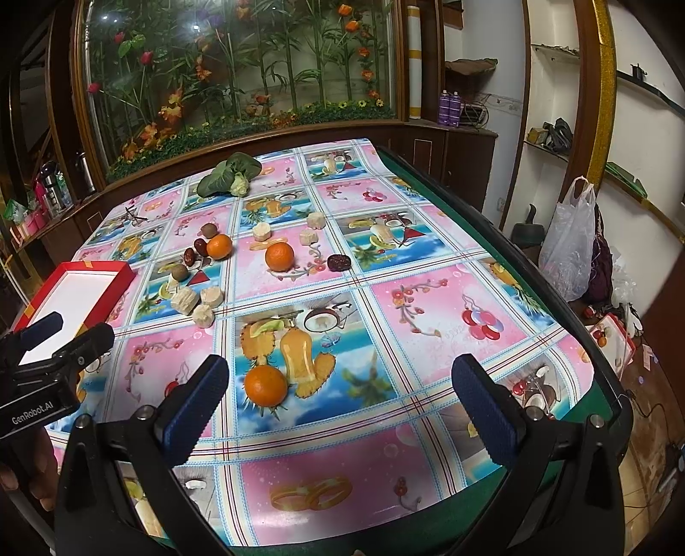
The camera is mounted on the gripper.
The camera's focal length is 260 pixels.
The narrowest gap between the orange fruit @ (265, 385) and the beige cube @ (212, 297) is 10.7 centimetres.
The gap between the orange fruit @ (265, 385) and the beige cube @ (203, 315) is 8.9 centimetres.
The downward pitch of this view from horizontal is 40°.
